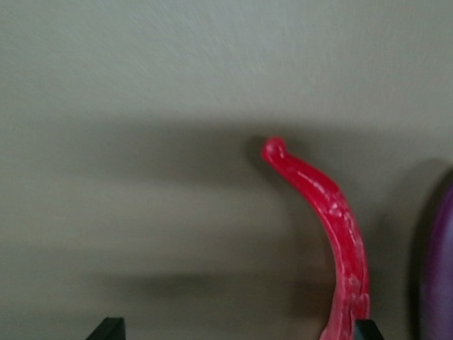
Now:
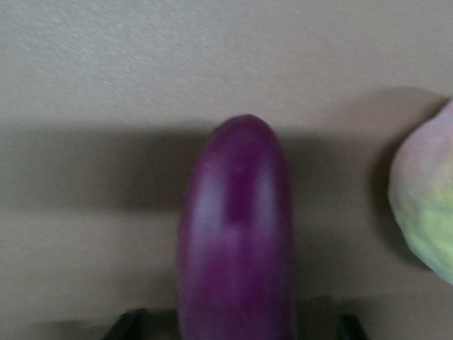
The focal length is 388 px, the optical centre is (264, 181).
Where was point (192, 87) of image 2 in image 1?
[441, 135]
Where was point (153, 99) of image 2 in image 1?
[414, 143]
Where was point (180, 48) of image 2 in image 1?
[437, 109]
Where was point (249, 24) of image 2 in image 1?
out of view
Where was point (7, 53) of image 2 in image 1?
[331, 113]
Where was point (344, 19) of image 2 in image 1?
out of view
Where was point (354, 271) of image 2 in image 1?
out of view
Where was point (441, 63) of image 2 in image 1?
out of view
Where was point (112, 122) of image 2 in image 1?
[386, 157]
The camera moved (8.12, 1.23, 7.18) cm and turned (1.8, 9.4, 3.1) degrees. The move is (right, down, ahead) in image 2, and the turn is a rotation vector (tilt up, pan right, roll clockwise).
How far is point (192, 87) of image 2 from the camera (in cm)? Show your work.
Match in image 1: (441, 135)
Lens distortion: small
With the camera's turn undone = (441, 135) rotated by (-1.8, -9.4, -3.1) degrees = (366, 142)
Shift in x = 366 - 192 = 174 px
Pixels from centre = 366 - 264 = 102 px
Depth = (focal length × move right - pixels from centre × move ahead) / shift = (388 × 8.12 - 102 × 7.18) / 174 = (3150.56 - 732.36) / 174 = 2418.2 / 174 = 13.9 cm
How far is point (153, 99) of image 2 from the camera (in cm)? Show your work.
Match in image 1: (414, 143)
Lens distortion: small
With the camera's turn undone = (414, 143) rotated by (-1.8, -9.4, -3.1) degrees = (343, 151)
Shift in x = 343 - 153 = 190 px
Pixels from centre = 343 - 264 = 79 px
Depth = (focal length × move right - pixels from centre × move ahead) / shift = (388 × 8.12 - 79 × 7.18) / 190 = (3150.56 - 567.22) / 190 = 2583.34 / 190 = 13.6 cm
